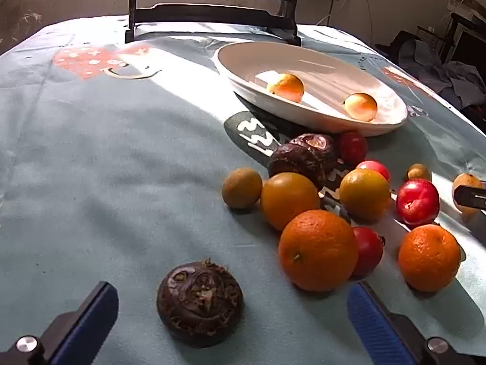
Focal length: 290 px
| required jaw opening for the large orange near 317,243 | 4.2cm |
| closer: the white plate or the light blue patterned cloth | the light blue patterned cloth |
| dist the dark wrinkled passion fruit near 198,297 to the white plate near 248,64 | 34.9cm |
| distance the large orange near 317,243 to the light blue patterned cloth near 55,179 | 18.8cm |
